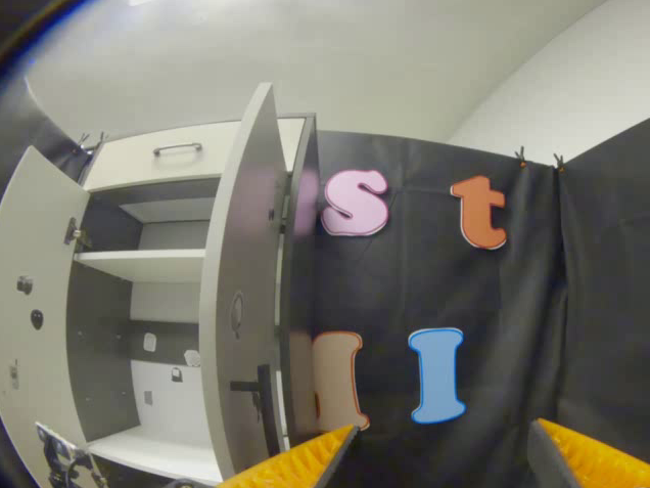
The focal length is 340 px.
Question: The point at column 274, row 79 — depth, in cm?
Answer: 201.5 cm.

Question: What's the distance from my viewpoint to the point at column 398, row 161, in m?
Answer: 1.003 m.

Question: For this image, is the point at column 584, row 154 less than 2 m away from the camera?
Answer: Yes.

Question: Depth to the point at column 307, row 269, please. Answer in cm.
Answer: 72.1 cm.

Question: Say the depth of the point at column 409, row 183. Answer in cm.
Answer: 96.9 cm.

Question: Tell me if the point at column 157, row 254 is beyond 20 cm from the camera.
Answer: Yes.

